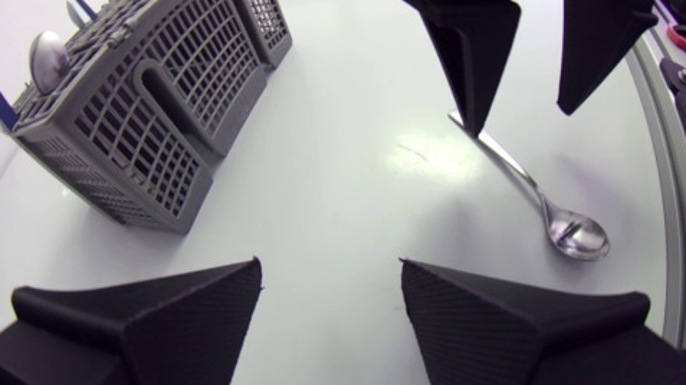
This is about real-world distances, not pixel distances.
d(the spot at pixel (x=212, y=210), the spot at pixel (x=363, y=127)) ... 11.3 cm.
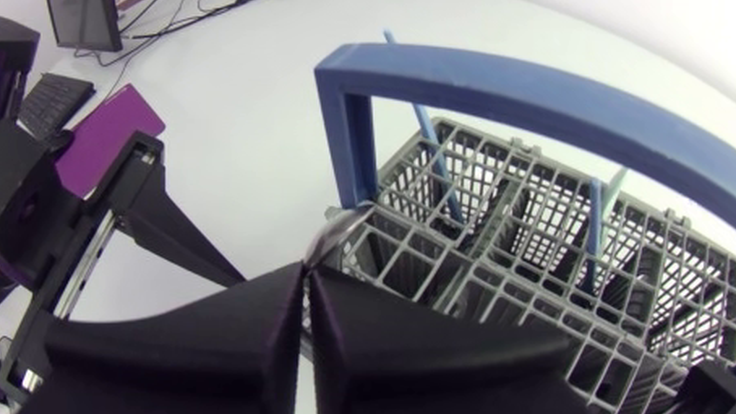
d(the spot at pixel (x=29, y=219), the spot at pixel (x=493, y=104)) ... 16.9 cm.
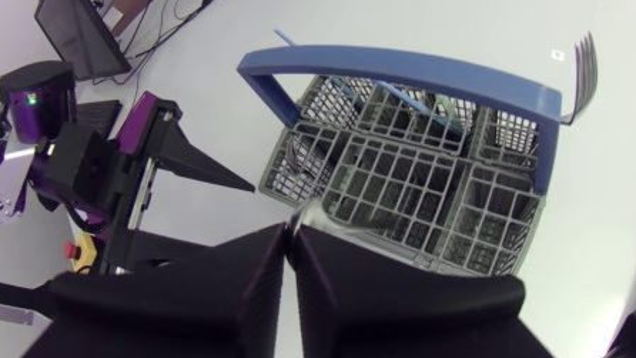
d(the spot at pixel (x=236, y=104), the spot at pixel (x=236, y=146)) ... 8.8 cm.
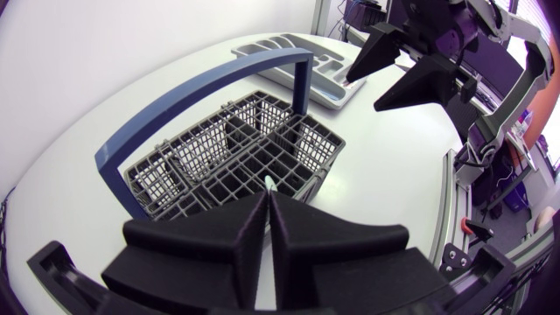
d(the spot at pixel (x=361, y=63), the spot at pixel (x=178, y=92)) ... 20.1 cm.
